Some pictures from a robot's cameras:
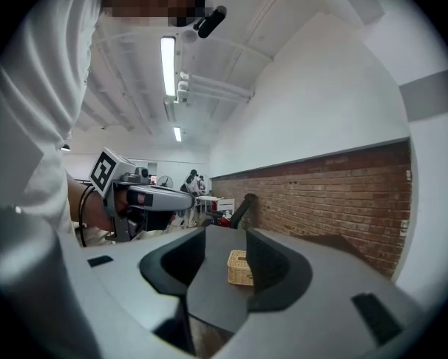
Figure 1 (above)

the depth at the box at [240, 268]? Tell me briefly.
Maybe 37.1 centimetres.
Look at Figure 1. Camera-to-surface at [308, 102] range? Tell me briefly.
Roughly 75.2 centimetres.
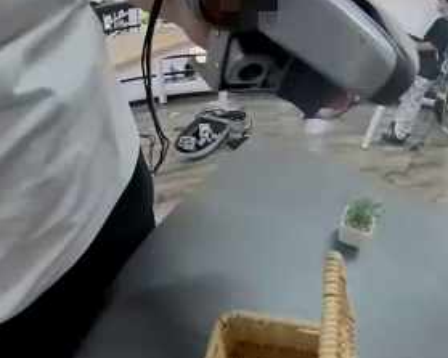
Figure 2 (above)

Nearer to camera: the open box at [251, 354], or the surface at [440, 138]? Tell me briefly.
The open box at [251, 354] sits closer.
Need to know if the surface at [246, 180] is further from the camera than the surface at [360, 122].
No
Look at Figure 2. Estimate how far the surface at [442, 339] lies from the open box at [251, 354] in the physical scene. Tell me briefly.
I get 29.0 centimetres.
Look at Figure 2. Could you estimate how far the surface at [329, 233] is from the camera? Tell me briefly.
Depth: 38.0 centimetres.
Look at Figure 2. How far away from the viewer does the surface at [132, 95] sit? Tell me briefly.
I'd estimate 278.4 centimetres.
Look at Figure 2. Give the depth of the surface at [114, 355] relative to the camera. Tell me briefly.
Depth: 26.7 centimetres.
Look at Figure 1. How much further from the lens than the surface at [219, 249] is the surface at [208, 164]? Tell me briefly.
The gap is 445.4 centimetres.
